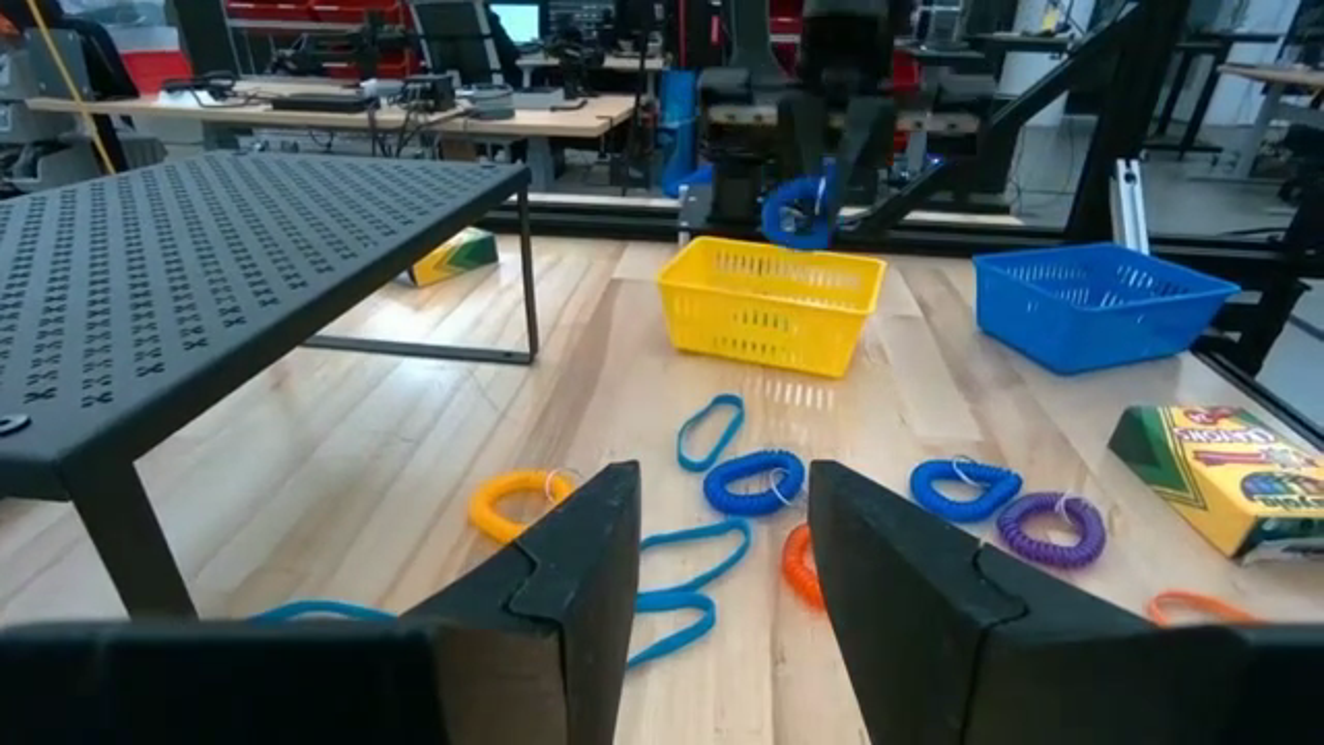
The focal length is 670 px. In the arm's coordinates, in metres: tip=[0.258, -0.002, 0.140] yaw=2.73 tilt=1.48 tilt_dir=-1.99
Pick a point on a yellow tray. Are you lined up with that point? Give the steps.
Yellow tray: at (770, 307)
Spot straight below the gripper: below the picture
Gap right in the picture: about 0.059 m
Gap up in the picture: about 0.333 m
Picture right, in the arm's axes = (cos(yaw), sin(yaw)) = (cos(2.73), sin(2.73)) = (-0.916, 0.400)
Picture up, in the arm's axes = (-sin(yaw), cos(yaw)) = (-0.400, -0.916)
Move = gap right * picture right + gap up * picture up = 0.059 * (-0.916, 0.400) + 0.333 * (-0.400, -0.916) = (-0.187, -0.281) m
New position = tip + move = (0.258, -0.002) + (-0.187, -0.281) = (0.071, -0.283) m
Length of the move = sqrt((-0.187)^2 + (-0.281)^2) = 0.338 m
Lined up (within 0.02 m)? 0.338 >= 0.02, so no
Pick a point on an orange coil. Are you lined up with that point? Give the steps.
Orange coil: at (801, 578)
Spot straight below the gripper: below the picture
Gap right in the picture: about 0.049 m
Gap up in the picture: about 0.139 m
Picture right, in the arm's axes = (cos(yaw), sin(yaw)) = (cos(2.73), sin(2.73)) = (-0.916, 0.400)
Picture up, in the arm's axes = (-sin(yaw), cos(yaw)) = (-0.400, -0.916)
Move = gap right * picture right + gap up * picture up = 0.049 * (-0.916, 0.400) + 0.139 * (-0.400, -0.916) = (-0.100, -0.108) m
New position = tip + move = (0.258, -0.002) + (-0.100, -0.108) = (0.158, -0.110) m
Length of the move = sqrt((-0.100)^2 + (-0.108)^2) = 0.147 m
Lined up (within 0.02 m)? 0.147 >= 0.02, so no
